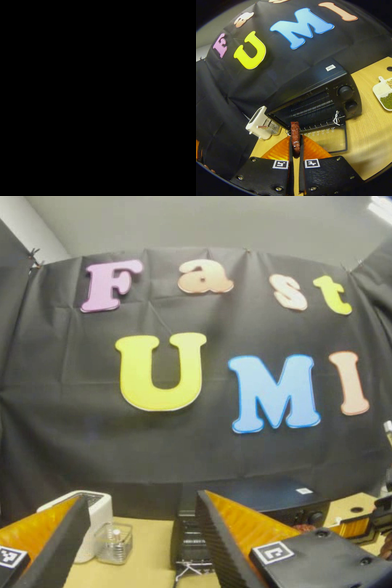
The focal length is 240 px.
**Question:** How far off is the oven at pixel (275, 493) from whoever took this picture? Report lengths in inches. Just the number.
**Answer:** 20.7

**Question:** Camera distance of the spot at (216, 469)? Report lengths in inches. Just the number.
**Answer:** 31.4

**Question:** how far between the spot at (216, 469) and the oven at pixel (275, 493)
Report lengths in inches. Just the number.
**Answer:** 12.1

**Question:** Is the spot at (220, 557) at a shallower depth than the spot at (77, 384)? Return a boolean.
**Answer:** True

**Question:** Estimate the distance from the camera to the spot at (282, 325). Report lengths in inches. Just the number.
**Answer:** 38.2

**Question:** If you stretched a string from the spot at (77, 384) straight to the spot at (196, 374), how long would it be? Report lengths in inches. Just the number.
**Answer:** 18.3

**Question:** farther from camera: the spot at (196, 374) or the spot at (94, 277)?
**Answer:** spot at (94, 277)

